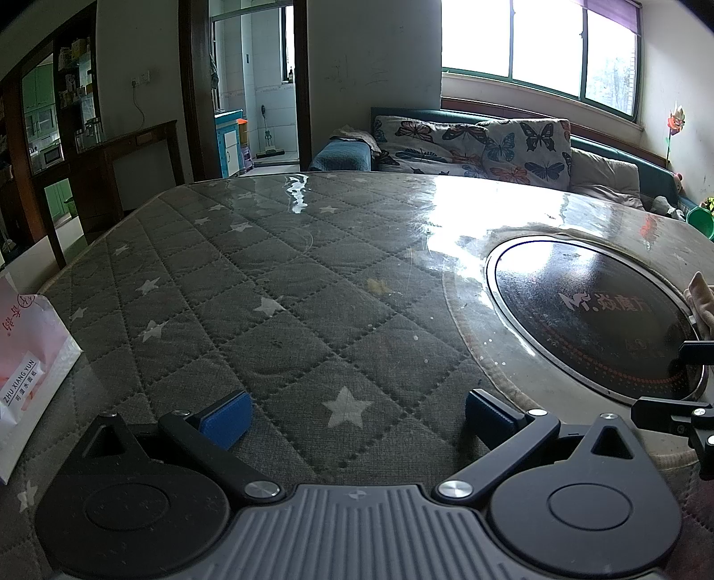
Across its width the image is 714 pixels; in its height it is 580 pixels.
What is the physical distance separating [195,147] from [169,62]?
66.5cm

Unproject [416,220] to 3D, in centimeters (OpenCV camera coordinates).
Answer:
(6.1, -9.9, 33.5)

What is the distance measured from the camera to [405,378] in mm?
169

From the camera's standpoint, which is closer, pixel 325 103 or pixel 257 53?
pixel 325 103

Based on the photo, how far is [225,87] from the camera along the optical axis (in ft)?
9.73

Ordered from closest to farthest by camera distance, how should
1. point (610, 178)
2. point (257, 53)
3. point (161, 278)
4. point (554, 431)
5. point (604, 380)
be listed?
point (554, 431), point (604, 380), point (161, 278), point (610, 178), point (257, 53)

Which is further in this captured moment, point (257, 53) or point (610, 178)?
point (257, 53)

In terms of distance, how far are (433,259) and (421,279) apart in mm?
33

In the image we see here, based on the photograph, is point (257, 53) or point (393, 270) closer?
point (393, 270)

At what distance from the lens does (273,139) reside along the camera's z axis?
354.6 cm

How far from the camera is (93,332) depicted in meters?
0.19

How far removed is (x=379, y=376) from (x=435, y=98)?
1.94 metres

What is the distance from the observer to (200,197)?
0.42 meters

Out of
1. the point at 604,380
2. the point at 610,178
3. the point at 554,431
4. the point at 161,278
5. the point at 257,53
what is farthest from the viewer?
the point at 257,53

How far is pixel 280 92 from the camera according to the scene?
3.21m

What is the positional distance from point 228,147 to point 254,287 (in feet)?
10.03

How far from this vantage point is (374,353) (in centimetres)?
18.4

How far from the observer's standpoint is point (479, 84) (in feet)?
6.12

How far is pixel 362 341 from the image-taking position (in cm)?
19.1

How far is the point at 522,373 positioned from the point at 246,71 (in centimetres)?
425.1

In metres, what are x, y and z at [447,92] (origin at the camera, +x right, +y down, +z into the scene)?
(0.643, -1.595, 1.933)

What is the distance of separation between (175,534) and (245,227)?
321 millimetres

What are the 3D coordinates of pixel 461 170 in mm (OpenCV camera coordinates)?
(509, -705, 1465)
